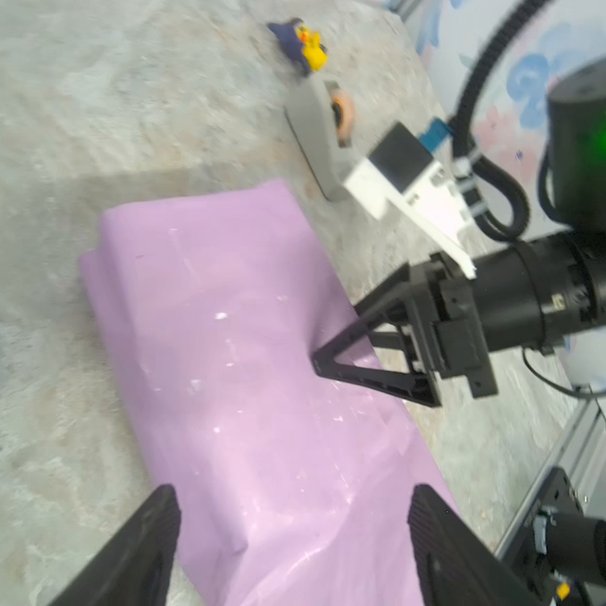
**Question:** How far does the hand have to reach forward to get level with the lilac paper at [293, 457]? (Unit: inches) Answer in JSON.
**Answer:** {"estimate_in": 3.4}

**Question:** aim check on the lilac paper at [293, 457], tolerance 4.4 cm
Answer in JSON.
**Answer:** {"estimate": false}

